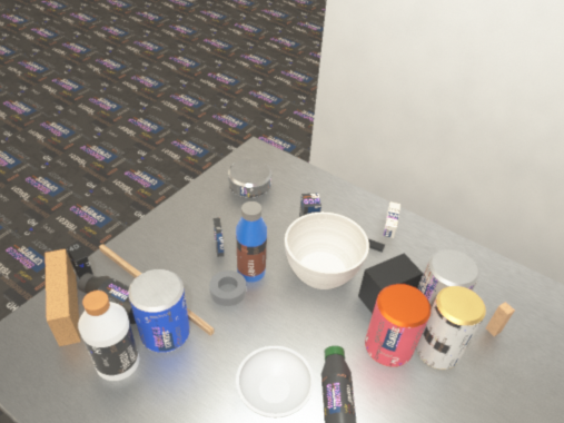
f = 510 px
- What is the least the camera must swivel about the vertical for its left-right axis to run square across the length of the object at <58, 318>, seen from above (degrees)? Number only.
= 20
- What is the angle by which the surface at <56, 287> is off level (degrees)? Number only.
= 0
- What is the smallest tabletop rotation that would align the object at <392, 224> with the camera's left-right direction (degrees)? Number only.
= 75
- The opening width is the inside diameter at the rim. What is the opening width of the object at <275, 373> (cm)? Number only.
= 9.9
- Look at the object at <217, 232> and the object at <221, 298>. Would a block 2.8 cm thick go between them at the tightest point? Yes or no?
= Yes.
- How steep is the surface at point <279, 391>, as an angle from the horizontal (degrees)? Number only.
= 0
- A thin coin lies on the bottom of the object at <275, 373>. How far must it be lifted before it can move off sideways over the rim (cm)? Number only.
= 2.7
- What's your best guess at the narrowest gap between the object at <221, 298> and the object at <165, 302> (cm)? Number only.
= 5.5
